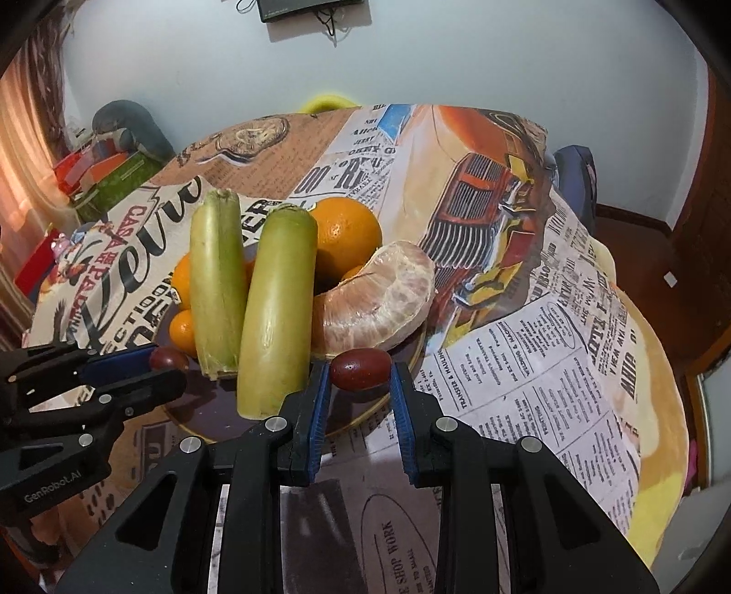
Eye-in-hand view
Input: distance from camera to the peeled citrus? If something is missing from the image, reply "skip".
Output: 14.8 centimetres
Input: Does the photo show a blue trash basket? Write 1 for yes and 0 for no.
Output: 0
